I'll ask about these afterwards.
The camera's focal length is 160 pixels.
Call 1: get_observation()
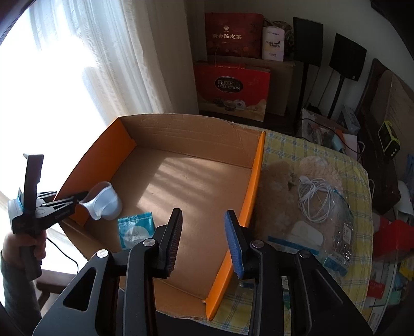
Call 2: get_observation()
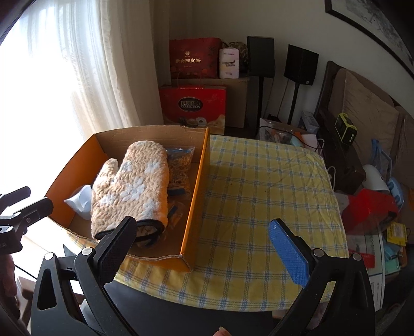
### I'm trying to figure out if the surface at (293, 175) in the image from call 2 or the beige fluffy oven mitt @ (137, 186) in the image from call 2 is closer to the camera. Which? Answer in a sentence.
The beige fluffy oven mitt @ (137, 186) in the image from call 2 is closer to the camera.

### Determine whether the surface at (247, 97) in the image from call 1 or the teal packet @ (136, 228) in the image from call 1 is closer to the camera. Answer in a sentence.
The teal packet @ (136, 228) in the image from call 1 is the nearer one.

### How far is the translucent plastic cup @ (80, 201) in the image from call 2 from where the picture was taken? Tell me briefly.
Roughly 212 millimetres.

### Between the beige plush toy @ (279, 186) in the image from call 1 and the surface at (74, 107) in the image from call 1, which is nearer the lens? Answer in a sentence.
The beige plush toy @ (279, 186) in the image from call 1 is in front.

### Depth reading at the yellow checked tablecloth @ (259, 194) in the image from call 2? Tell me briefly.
I'd estimate 298 millimetres.

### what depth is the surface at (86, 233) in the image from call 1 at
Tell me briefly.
Its depth is about 214 millimetres.

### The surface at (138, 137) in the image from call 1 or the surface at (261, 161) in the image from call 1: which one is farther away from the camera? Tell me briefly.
Probably the surface at (138, 137) in the image from call 1.

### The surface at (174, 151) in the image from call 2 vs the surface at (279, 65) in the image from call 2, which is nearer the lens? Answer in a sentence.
The surface at (174, 151) in the image from call 2 is nearer.

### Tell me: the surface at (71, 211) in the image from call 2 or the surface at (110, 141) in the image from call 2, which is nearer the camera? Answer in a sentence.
It looks like the surface at (71, 211) in the image from call 2 is nearer.

